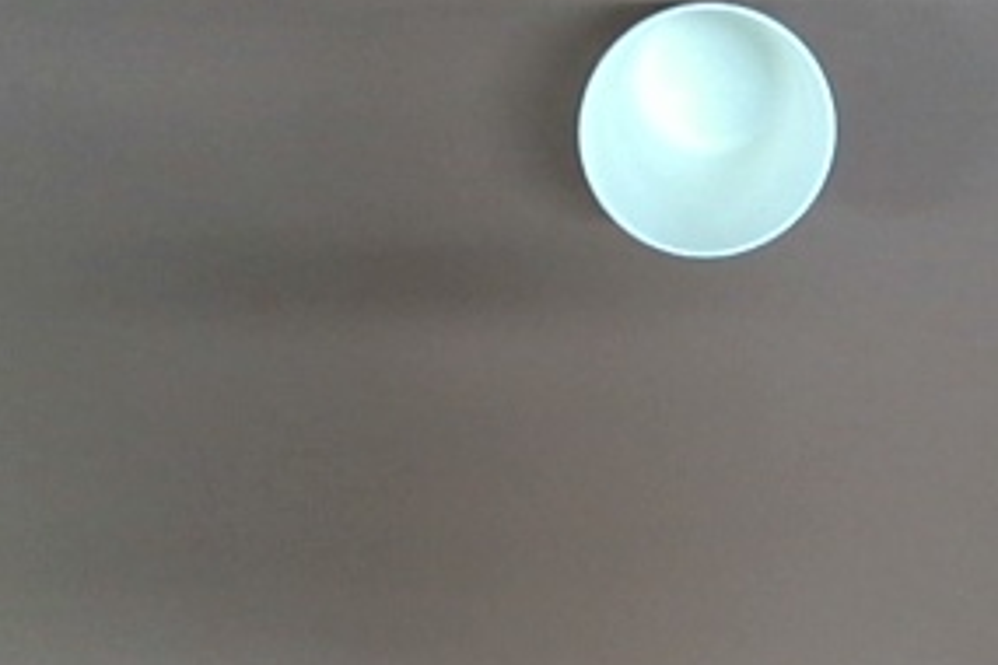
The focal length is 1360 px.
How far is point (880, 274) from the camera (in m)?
0.496
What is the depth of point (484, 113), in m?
0.485
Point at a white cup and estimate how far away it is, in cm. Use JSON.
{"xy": [709, 117], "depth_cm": 47.2}
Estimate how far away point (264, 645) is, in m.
0.559
